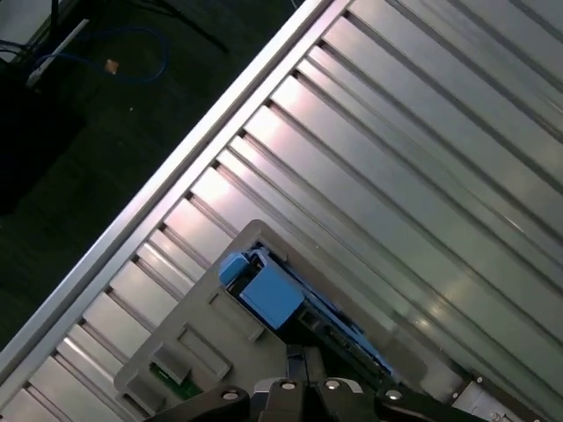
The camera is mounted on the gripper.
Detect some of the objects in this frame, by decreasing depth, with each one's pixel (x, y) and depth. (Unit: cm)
1. gray plastic tray: [209, 340], 32.0 cm
2. green circuit board: [186, 389], 30.4 cm
3. blue and black device: [267, 286], 17.4 cm

